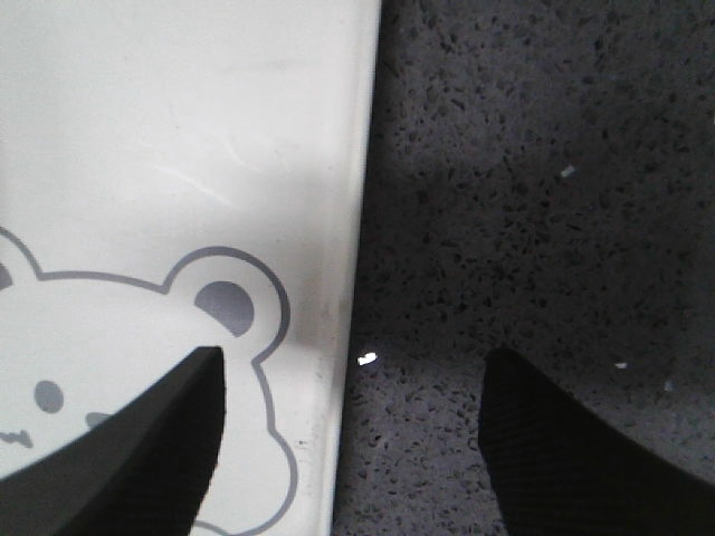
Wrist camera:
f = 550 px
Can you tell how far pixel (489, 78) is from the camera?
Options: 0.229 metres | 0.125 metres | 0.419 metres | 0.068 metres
0.125 metres
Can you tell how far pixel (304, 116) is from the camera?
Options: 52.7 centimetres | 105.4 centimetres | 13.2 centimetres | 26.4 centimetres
13.2 centimetres
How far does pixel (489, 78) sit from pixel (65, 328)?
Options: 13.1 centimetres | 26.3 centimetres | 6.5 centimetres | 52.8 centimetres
13.1 centimetres
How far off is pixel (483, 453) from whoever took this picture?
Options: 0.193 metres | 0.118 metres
0.118 metres
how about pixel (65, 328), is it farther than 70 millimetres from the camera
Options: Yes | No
Yes
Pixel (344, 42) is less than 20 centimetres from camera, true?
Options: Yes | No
Yes
